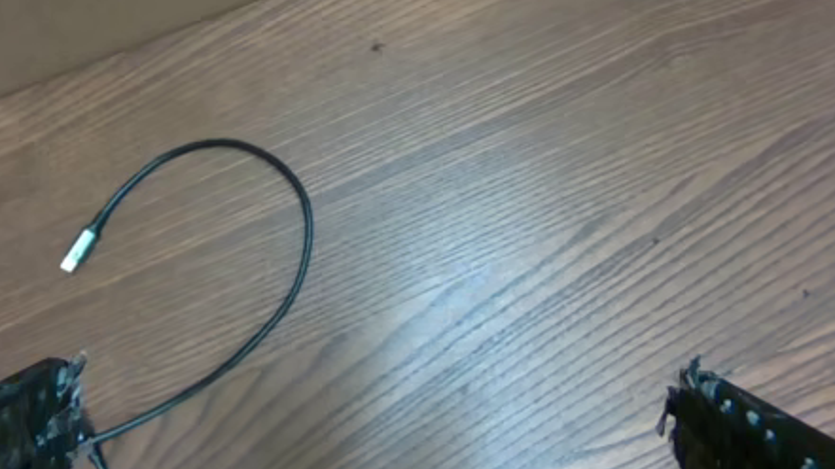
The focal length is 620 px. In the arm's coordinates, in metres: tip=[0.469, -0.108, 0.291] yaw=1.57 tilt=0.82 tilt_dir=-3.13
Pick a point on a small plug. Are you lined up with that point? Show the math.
Small plug: at (86, 243)
Spot straight below the gripper: (389, 409)
Error right in the picture ≈ -0.203 m
Error up in the picture ≈ 0.103 m
Picture right, in the arm's axes = (cos(yaw), sin(yaw)) = (cos(1.57), sin(1.57)) = (0.001, 1.000)
Picture up, in the arm's axes = (-sin(yaw), cos(yaw)) = (-1.000, 0.001)
Move = error right × picture right + error up × picture up = -0.203 × (0.001, 1.000) + 0.103 × (-1.000, 0.001) = (-0.103, -0.203) m
Goal = tip + move = (0.469, -0.108) + (-0.103, -0.203) = (0.366, -0.311) m
Length of the move = √((-0.103)² + (-0.203)²) = 0.228 m
Lined up (within 0.02 m)? 0.228 ≥ 0.02, so no
